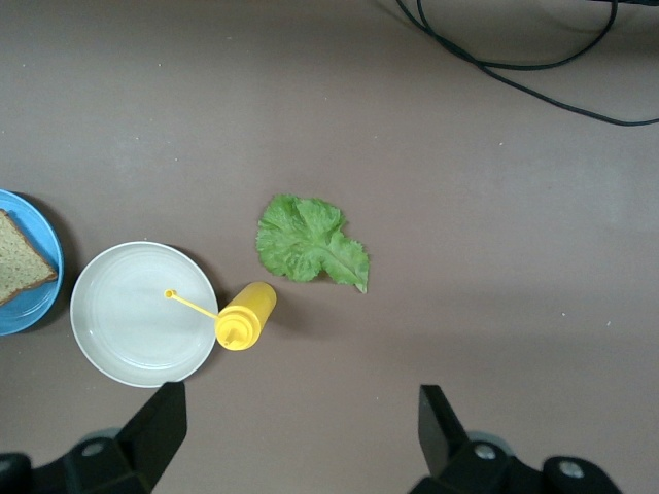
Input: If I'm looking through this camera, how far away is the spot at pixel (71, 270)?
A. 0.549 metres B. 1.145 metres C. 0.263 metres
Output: A. 0.549 metres
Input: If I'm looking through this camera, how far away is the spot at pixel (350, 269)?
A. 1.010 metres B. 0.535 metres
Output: B. 0.535 metres
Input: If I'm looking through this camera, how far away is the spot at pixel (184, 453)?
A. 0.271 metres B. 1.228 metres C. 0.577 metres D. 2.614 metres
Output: C. 0.577 metres
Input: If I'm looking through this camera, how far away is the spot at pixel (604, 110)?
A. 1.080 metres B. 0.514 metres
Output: B. 0.514 metres
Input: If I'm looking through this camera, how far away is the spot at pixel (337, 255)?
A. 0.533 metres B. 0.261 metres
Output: A. 0.533 metres
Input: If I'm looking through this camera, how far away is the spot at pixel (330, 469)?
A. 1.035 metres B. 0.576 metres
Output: B. 0.576 metres
